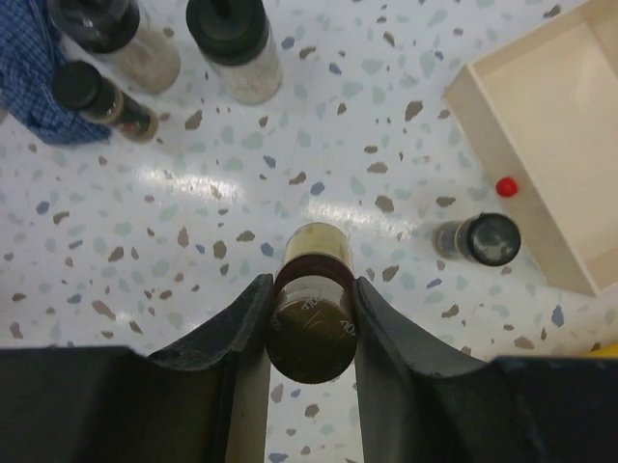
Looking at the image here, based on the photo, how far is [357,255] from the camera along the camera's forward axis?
0.391m

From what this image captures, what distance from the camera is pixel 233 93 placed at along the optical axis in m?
0.379

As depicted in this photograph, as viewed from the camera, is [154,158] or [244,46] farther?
[154,158]

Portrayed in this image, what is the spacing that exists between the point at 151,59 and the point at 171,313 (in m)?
0.250

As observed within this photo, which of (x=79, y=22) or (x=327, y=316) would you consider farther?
(x=79, y=22)

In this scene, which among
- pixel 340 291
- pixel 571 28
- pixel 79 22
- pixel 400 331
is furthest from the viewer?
pixel 571 28

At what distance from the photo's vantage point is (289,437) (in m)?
0.065

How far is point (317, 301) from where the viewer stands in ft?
0.351

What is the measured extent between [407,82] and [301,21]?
129 mm

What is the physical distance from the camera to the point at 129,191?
1.311ft

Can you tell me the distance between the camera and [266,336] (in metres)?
0.086

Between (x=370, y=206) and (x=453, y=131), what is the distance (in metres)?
0.116

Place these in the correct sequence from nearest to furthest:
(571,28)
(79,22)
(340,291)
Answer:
1. (340,291)
2. (79,22)
3. (571,28)

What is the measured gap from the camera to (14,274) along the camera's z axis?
1.319 feet

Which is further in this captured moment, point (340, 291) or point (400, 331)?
point (340, 291)

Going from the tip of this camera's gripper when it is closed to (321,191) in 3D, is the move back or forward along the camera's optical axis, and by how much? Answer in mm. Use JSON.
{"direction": "forward", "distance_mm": 244}

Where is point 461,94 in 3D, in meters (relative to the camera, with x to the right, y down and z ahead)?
(0.134, -0.133, 0.350)

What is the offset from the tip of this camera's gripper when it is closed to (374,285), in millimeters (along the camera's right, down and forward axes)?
(60, 31, 241)

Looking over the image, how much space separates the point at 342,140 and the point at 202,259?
0.628ft

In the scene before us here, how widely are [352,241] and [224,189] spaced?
144 millimetres

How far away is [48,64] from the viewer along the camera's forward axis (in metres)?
0.364

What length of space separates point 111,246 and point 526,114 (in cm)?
45.3

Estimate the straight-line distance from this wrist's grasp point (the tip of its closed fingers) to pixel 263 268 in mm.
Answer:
251

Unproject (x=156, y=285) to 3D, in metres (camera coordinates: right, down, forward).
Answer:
(-0.168, 0.051, 0.397)

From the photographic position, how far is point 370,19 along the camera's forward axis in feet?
1.296

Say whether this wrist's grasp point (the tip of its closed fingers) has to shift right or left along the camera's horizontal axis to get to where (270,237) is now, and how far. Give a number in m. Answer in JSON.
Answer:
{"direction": "left", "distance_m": 0.046}

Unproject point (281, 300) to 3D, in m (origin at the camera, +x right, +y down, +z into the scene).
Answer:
(-0.010, 0.019, 0.112)
